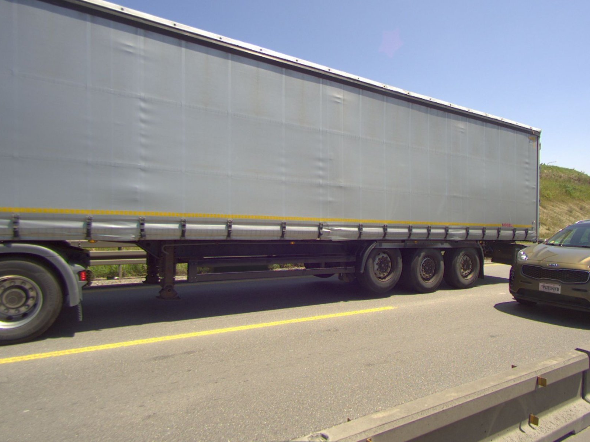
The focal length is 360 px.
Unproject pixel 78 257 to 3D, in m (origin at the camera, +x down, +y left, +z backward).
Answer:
(0.43, 2.66, -4.55)

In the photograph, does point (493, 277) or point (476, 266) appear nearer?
point (476, 266)

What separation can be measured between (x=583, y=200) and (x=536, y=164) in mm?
37014

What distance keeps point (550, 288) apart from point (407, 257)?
8.36ft

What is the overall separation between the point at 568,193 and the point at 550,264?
39484 millimetres

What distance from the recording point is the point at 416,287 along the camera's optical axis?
26.4 ft

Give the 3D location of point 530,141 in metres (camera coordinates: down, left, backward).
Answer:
(-2.11, -6.48, -9.79)

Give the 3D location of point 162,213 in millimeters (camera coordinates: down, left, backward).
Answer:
(-99, 1804, -4998)

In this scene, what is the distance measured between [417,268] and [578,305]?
2.84 m

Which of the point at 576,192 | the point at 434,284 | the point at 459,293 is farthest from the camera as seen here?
the point at 576,192

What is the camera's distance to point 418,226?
748cm

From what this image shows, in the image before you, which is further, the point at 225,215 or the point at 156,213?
the point at 225,215

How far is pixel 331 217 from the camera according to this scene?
6.42 meters

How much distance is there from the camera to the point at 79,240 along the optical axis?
4533mm

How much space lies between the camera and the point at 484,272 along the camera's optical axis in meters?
8.81

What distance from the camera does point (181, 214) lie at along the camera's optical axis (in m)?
5.23

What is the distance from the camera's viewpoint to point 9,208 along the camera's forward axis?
13.8 feet

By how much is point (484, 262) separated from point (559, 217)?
89.7 ft

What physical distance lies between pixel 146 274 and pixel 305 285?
3796 mm

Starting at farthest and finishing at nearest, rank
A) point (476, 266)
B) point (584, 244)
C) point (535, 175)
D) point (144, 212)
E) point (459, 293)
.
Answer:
point (535, 175) → point (476, 266) → point (459, 293) → point (584, 244) → point (144, 212)

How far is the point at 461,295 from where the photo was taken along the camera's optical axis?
7030 millimetres

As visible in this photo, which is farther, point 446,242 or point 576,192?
point 576,192

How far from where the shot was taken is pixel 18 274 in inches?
167
